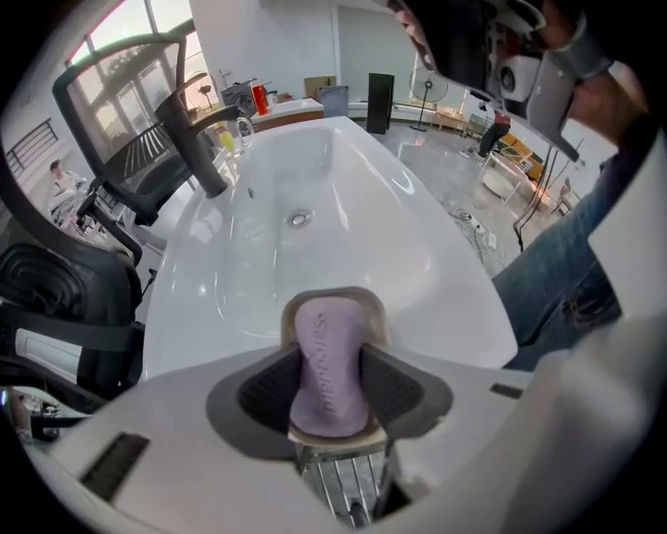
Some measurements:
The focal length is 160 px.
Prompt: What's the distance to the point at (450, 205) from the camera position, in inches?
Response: 49.7 in

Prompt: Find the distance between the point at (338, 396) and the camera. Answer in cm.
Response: 8.2 cm

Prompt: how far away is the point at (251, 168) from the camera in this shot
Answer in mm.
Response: 314 mm

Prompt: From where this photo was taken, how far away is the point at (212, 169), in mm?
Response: 211 mm

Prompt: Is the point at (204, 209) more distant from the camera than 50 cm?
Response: no

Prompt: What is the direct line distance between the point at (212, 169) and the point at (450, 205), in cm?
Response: 176.9 cm

